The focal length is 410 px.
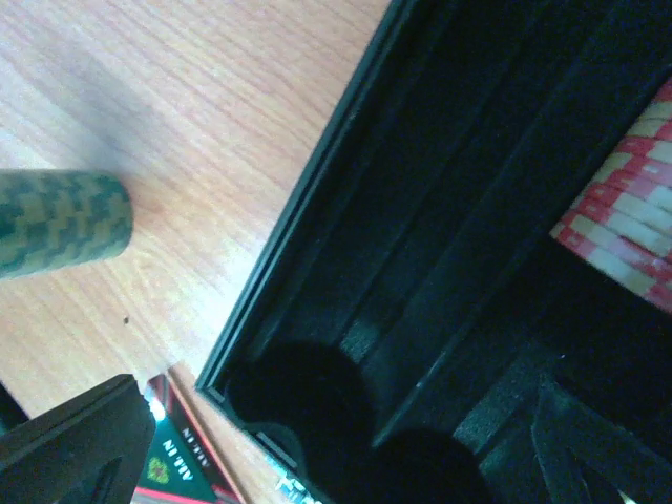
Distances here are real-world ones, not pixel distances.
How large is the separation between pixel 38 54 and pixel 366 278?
18.8 centimetres

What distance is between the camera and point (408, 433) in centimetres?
12.3

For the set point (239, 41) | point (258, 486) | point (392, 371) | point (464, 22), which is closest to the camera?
point (464, 22)

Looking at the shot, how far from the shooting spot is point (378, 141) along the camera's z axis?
109mm

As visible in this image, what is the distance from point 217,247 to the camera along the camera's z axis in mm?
159

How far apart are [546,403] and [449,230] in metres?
0.046

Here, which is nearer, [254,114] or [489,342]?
[489,342]

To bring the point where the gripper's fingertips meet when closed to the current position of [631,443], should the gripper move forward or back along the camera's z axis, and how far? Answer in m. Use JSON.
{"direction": "back", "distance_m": 0.031}

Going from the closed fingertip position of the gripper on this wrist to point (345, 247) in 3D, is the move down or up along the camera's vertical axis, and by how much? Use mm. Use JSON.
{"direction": "up", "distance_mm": 35}

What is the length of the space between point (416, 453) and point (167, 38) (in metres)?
0.171

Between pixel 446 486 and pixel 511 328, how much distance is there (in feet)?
0.169

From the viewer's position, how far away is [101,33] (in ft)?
0.558

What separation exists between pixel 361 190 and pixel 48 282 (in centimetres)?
17.7

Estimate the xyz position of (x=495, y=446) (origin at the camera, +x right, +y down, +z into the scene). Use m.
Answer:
(0.044, 0.055, 0.115)

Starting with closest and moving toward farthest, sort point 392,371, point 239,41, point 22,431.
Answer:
point 22,431
point 392,371
point 239,41

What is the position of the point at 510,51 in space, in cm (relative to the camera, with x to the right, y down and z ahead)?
(4.2, -4.8, 9.7)

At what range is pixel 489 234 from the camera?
105 millimetres

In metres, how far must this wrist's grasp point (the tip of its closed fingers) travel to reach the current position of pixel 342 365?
0.033

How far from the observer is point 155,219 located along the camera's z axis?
170 mm

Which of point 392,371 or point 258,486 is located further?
point 258,486

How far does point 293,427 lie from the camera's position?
4.88 inches

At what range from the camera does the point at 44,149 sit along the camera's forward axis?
19.3cm

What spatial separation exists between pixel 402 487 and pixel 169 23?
7.09 inches

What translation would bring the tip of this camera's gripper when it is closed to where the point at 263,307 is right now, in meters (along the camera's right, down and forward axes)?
(-0.023, -0.017, 0.026)

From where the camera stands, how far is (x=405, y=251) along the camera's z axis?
0.115 m

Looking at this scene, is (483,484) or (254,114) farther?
(254,114)

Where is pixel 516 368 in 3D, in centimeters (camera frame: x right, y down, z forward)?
(4.8, 3.1, 10.9)
